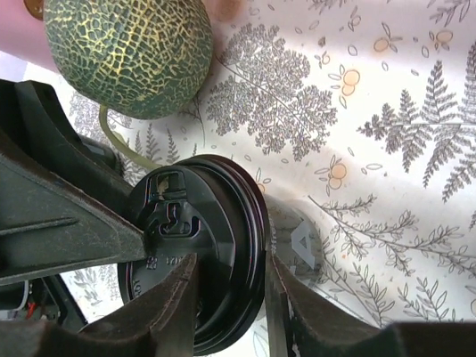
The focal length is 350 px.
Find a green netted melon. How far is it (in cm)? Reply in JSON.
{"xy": [134, 55], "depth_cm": 22.1}
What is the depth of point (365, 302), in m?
0.203
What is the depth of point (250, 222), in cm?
14.7
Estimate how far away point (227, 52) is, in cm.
28.9
